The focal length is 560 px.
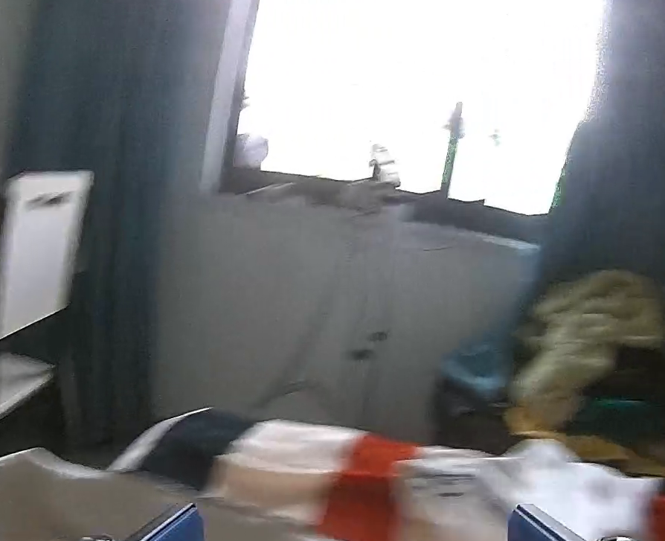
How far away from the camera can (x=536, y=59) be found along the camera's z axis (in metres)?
1.75

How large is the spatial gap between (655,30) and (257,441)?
5.731 feet

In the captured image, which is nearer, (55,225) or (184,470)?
(184,470)

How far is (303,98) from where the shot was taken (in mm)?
1901

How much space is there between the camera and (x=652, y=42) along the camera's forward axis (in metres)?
1.49

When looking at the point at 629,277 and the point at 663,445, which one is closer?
the point at 663,445

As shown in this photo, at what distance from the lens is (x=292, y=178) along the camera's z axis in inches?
73.93

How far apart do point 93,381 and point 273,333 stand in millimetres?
664

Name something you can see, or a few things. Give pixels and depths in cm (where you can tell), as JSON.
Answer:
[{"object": "white chair", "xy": [15, 307], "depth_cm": 112.7}, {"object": "bright window", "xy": [411, 22]}, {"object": "white garment", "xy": [576, 478], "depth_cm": 68.2}]

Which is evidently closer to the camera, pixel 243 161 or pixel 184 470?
pixel 184 470

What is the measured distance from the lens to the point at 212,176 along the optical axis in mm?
1828

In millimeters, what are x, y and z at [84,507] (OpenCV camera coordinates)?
(-201, 179, 380)

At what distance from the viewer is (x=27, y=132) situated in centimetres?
176.7

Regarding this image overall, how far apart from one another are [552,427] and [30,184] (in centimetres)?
136.5

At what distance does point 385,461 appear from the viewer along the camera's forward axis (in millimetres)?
642

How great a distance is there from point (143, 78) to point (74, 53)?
312mm

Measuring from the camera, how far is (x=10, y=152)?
5.844 feet

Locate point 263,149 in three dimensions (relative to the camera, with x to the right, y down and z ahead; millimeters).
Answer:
(-243, -435, 1933)
